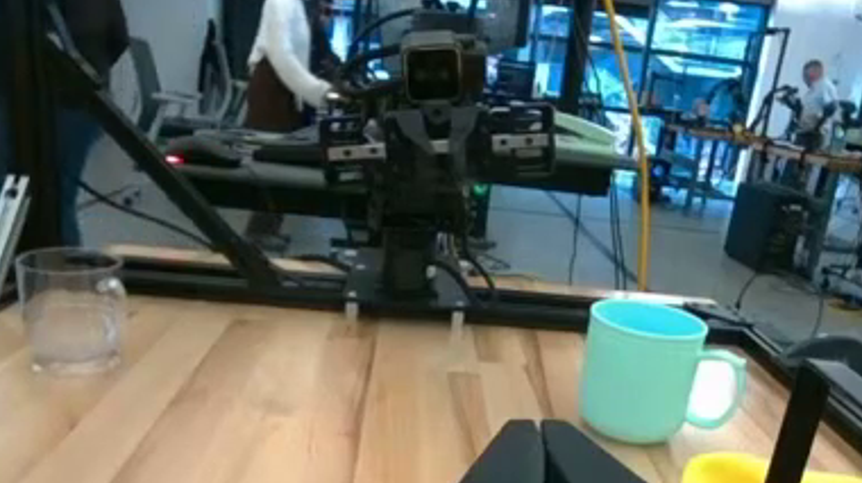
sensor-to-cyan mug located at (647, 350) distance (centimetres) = 52.6
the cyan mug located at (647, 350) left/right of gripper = right
